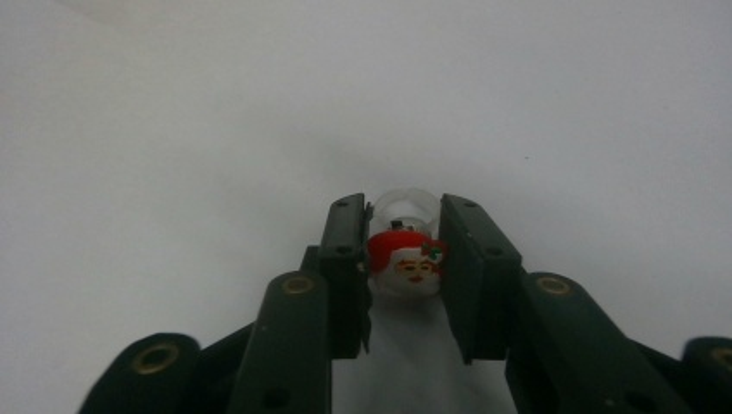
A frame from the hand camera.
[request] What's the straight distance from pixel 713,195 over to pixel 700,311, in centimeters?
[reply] approximately 4.3 cm
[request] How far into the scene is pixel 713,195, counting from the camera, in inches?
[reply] approximately 4.9 in
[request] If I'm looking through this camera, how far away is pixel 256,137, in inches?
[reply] approximately 5.2 in
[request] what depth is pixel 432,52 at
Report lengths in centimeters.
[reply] approximately 15.1 cm
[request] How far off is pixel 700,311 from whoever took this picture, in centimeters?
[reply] approximately 11.0 cm
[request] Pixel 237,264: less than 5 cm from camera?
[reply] no
